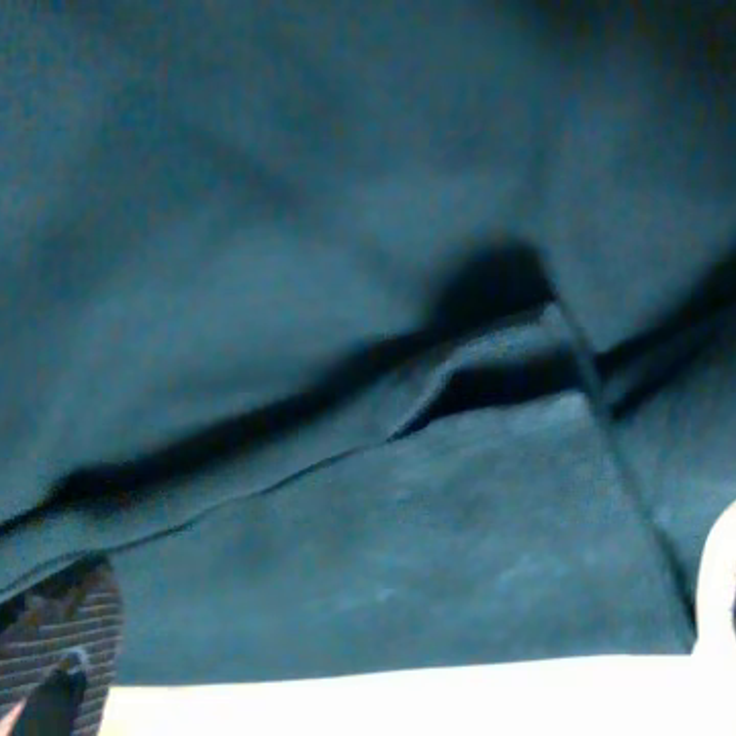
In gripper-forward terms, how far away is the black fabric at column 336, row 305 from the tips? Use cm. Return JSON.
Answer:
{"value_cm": 8.7}
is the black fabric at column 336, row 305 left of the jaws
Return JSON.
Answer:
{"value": true}
